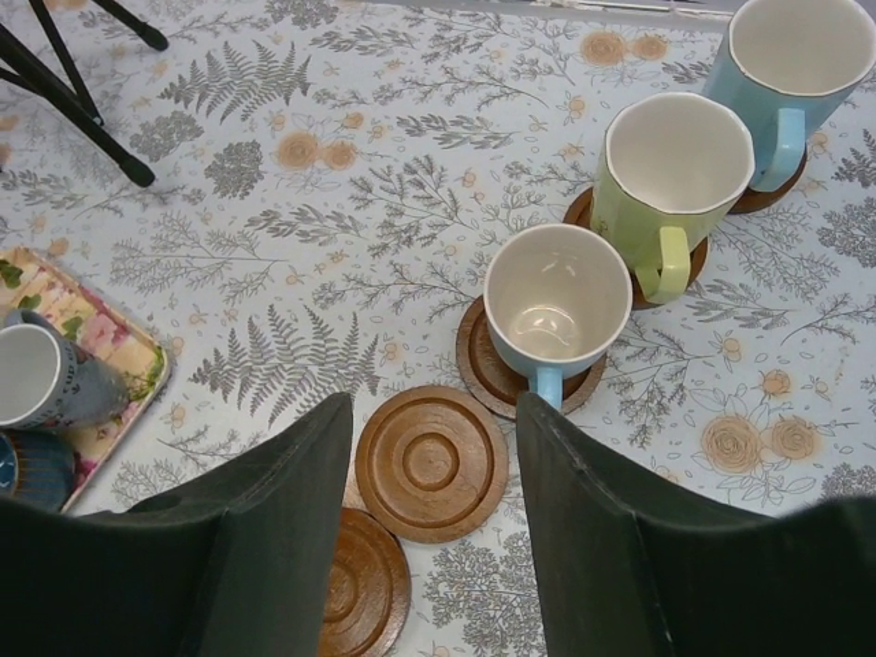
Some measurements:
remaining stroke from the fingertips to the light blue cup at (791,58)	27.2 cm
camera-to-yellow-green cup at (676,160) distance	33.4 cm
lateral correction for the yellow-green cup at (676,160)	right
forward end effector travel left to the coaster at (433,451)	10.3 cm
the light blue cup at (791,58) left-right relation to gripper	right
